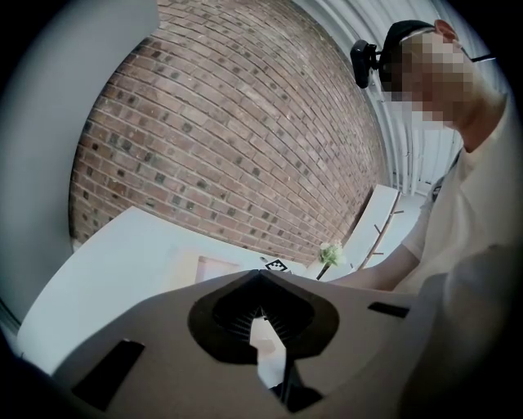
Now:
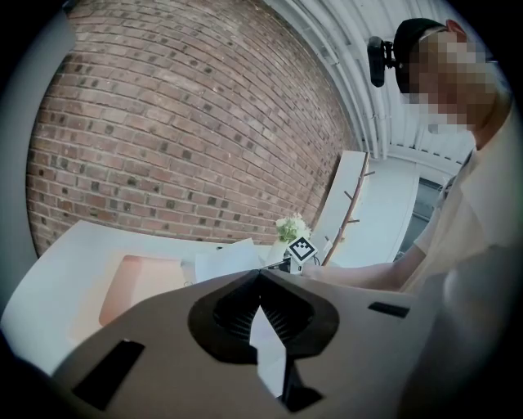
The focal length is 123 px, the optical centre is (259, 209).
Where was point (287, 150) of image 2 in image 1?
[332, 180]
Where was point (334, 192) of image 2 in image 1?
[363, 223]
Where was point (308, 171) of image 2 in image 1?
[345, 200]
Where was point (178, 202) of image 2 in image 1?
[238, 211]
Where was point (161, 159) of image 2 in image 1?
[234, 170]
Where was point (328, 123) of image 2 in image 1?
[368, 157]
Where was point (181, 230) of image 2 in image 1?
[232, 236]
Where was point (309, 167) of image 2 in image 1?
[346, 196]
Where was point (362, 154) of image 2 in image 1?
[394, 191]
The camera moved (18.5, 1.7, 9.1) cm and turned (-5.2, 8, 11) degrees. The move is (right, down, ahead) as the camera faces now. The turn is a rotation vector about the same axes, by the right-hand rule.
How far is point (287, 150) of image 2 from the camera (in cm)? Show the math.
In image 1: (332, 180)
Lens distortion: too large to triangulate
Estimated depth ≈ 79.9 cm
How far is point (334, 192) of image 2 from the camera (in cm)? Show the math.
In image 1: (363, 223)
Lens distortion: too large to triangulate
Estimated depth ≈ 120.3 cm
